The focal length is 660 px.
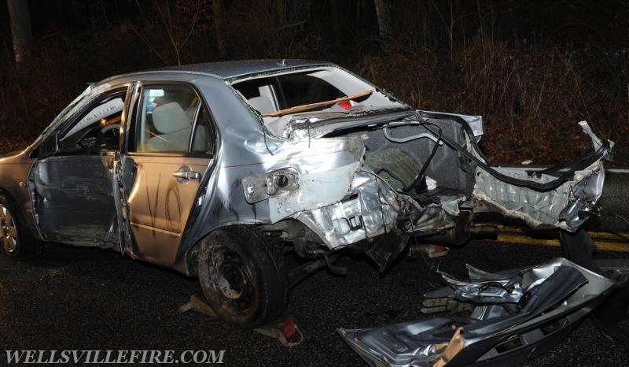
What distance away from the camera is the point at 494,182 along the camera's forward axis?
4.69 metres

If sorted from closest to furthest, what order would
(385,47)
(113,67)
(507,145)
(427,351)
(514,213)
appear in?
(427,351) → (514,213) → (507,145) → (385,47) → (113,67)

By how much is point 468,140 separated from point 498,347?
66.3 inches

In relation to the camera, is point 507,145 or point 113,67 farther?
point 113,67

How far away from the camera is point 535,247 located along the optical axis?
553 centimetres

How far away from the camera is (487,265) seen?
5.18 metres

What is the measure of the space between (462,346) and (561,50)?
10.4 meters

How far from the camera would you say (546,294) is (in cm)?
337

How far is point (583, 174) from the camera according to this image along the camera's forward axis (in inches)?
163

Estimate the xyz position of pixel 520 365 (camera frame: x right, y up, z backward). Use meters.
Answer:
(1.12, -0.98, -3.59)

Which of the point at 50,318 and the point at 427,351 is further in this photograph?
the point at 50,318

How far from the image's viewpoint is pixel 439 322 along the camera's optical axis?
3678mm

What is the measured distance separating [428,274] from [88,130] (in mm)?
3079

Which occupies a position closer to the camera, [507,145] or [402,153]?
[402,153]

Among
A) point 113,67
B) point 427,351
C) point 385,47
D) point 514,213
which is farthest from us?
point 113,67

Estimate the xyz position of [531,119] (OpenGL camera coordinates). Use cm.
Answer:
(315, 93, -962)

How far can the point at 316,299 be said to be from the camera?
15.8ft

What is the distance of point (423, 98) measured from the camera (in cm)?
1121

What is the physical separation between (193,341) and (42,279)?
2128mm

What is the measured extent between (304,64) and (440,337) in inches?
99.4

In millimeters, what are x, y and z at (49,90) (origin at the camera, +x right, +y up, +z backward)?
(-6094, 2146, -15297)

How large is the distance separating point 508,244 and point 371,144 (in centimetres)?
155

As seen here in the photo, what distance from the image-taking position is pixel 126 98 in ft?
16.2
